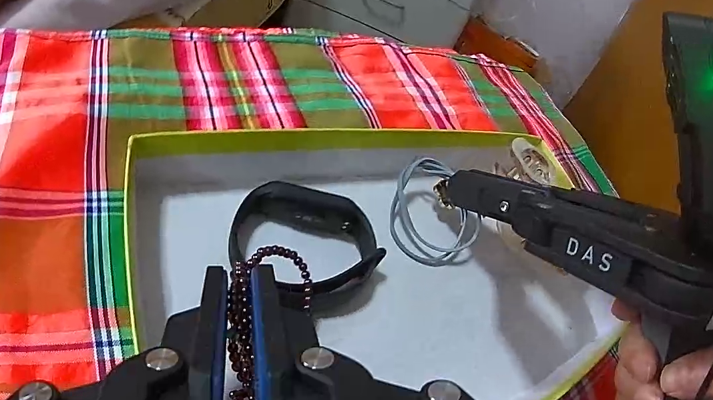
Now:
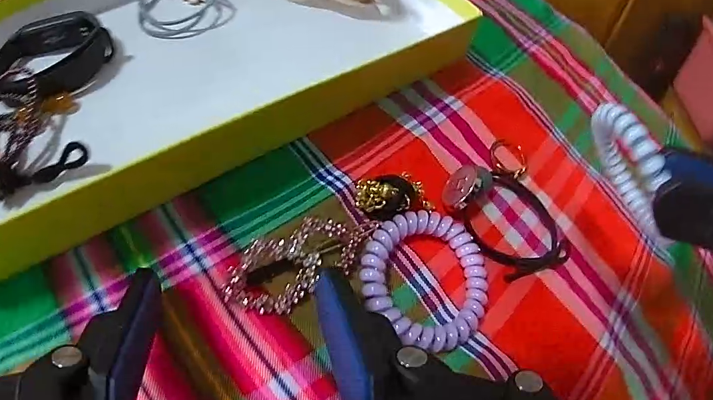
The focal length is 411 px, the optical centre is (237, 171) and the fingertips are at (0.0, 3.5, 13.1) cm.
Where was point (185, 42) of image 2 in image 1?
[434, 275]
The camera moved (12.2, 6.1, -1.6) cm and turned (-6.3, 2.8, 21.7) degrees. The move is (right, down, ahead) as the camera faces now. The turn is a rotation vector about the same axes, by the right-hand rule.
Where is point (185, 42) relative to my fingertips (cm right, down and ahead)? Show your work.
In image 1: (434, 275)
Lens distortion: too large to triangulate
Estimated depth ≈ 20.6 cm
Right of the camera ≈ -2.7 cm
Down from the camera ≈ -6.8 cm
Offset = (right, down, depth) − fingertips = (-2.7, -6.8, 20.6) − (0.0, 3.5, 13.1) = (-2.7, -10.3, 7.5) cm
Between the fingers? no
